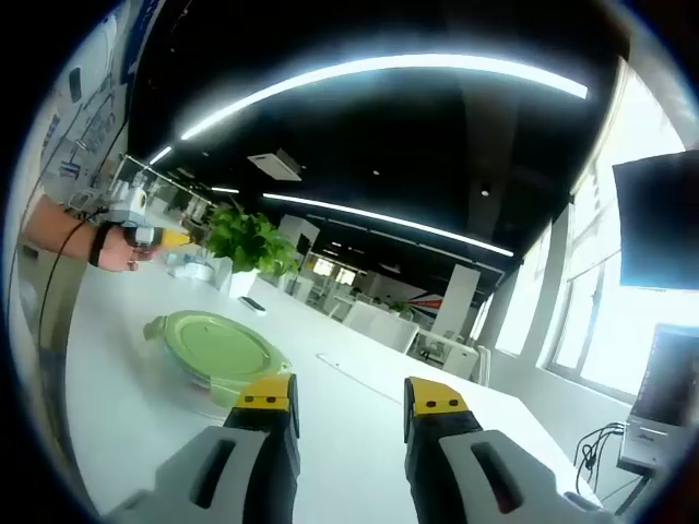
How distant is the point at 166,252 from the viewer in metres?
0.768

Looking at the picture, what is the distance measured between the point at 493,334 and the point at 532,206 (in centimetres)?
267.4

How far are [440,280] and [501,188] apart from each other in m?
3.602

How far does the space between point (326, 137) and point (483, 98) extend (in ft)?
7.031

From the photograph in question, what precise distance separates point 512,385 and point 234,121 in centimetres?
531.7

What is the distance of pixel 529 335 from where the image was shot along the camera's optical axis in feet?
6.356

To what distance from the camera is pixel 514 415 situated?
0.533 m

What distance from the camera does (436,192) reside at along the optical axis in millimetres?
3126

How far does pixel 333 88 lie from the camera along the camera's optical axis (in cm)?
191.9

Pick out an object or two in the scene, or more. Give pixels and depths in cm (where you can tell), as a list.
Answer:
- white table (141, 436)
- round food storage container (213, 347): 22.7 cm
- potted plant (246, 242): 69.8 cm

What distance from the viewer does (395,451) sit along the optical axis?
0.867ft

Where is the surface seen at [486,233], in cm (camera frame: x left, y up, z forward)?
(-212.0, 61.8, 344.8)

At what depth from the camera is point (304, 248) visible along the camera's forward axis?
4839 mm

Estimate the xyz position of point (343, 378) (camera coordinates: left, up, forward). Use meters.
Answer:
(0.039, -0.254, 0.501)

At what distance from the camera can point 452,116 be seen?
1.740 m

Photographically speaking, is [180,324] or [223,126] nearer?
[180,324]

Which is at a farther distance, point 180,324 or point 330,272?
point 330,272

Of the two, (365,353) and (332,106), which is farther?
(332,106)
